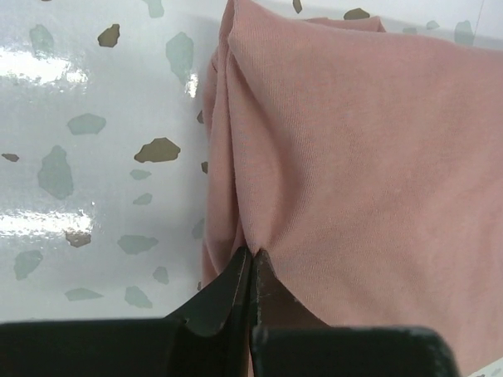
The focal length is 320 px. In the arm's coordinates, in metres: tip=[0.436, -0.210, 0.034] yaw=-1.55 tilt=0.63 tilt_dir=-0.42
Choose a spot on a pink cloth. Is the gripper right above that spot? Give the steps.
Pink cloth: at (369, 159)
Spot straight below the gripper: (241, 237)
Gap right in the image ≈ 0.047 m
Gap up in the image ≈ 0.044 m
Image right, in the arm's axes = (cos(yaw), sin(yaw)) = (cos(-1.55), sin(-1.55)) = (0.021, -1.000)
Image up, in the arm's axes = (-sin(yaw), cos(yaw)) = (1.000, 0.021)
Move = gap right × image right + gap up × image up = 0.047 × (0.021, -1.000) + 0.044 × (1.000, 0.021) = (0.045, -0.046) m
Target = tip + move = (0.436, -0.210) + (0.045, -0.046) = (0.481, -0.256) m
Distance to move = √(0.045² + (-0.046)²) = 0.064 m
Lined up (within 0.02 m)? 0.064 ≥ 0.02, so no
